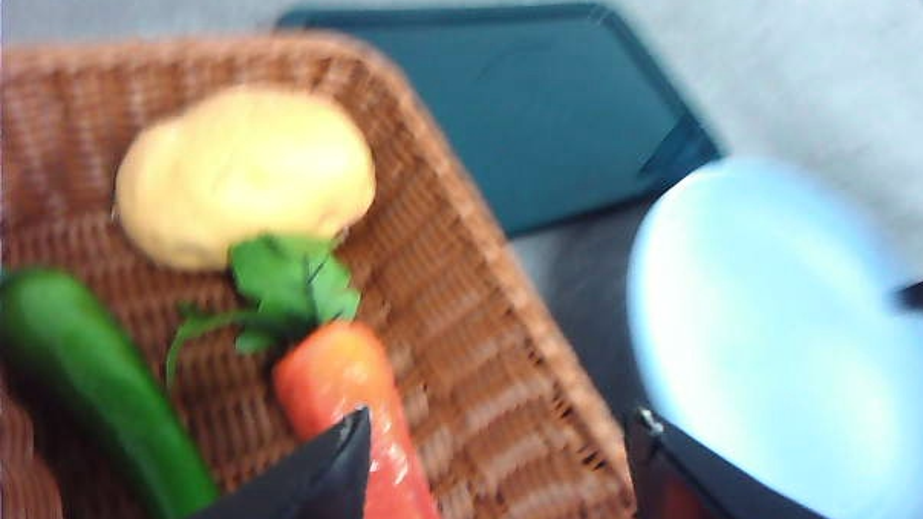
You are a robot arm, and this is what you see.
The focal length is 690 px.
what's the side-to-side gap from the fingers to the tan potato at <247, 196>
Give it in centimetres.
Probably 8.9 centimetres left.
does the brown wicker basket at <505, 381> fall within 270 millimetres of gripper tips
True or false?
true
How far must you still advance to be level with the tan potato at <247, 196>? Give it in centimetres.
Roughly 12.5 centimetres.
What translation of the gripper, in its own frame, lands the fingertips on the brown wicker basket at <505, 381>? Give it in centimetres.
In the end effector's own frame, reaching the brown wicker basket at <505, 381> takes a move of 0.2 centimetres right, 5.7 centimetres down and 12.5 centimetres forward.
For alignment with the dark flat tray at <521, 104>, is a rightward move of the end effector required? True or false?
true
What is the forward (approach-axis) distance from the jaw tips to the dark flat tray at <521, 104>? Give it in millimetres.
The dark flat tray at <521, 104> is 329 millimetres ahead.
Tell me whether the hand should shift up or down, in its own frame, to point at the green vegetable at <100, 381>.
In the gripper's frame, the vertical direction toward the green vegetable at <100, 381> is down.
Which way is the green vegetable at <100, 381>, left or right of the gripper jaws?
For the green vegetable at <100, 381>, it's left.
